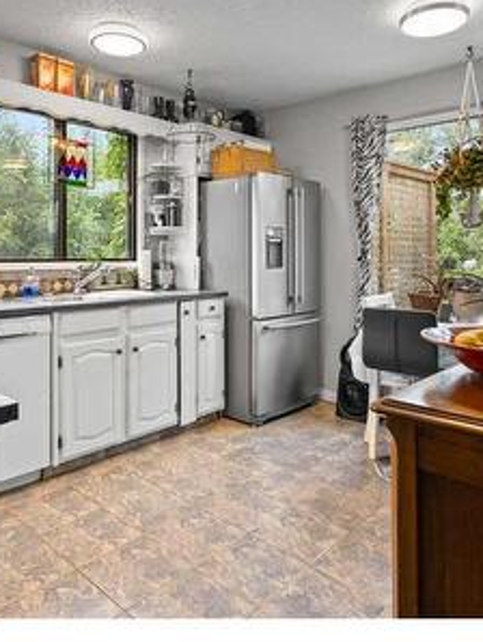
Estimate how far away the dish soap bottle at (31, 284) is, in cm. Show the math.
Endpoints: (30, 267), (29, 298)
True size ~ 19.4 cm
Size in pixels = sqrt((30 - 29)**2 + (298 - 267)**2) = 31 px
Focal length ~ 530 px
Depth = focal length * true size / size in pixels = 530 * 19.4 / 31 = 331.7 cm
